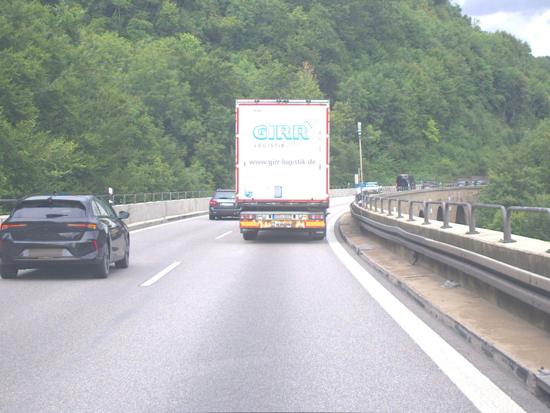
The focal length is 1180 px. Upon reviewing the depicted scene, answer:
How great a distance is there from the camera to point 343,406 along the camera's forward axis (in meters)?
8.22

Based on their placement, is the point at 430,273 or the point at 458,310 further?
the point at 430,273

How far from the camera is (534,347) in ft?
33.2

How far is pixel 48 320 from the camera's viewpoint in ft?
43.7

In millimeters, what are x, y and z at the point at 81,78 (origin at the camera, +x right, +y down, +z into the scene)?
(-8699, -5694, 52947)

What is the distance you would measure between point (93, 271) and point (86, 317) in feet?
15.9

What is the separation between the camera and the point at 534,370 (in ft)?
29.3

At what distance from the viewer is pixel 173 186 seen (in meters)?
64.6

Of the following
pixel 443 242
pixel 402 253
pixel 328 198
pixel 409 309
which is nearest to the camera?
pixel 409 309

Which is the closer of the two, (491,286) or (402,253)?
(491,286)

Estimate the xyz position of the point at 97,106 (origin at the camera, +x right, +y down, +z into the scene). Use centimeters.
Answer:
(-864, -482, 5733)

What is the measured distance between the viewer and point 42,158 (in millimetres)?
42655

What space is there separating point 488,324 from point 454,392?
3363mm

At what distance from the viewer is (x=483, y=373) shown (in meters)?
9.58

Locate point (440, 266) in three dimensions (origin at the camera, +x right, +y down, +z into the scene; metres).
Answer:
(2.66, 0.96, 18.95)

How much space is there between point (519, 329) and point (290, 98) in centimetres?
2015

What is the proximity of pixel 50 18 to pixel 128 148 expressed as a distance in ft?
23.5

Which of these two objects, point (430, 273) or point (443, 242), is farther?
point (430, 273)

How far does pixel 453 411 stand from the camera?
26.1 ft

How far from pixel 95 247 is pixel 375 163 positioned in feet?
143

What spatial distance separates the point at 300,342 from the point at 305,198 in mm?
19945

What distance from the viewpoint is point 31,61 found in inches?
1716

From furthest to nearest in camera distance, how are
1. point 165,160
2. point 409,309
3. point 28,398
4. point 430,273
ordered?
point 165,160 > point 430,273 > point 409,309 > point 28,398
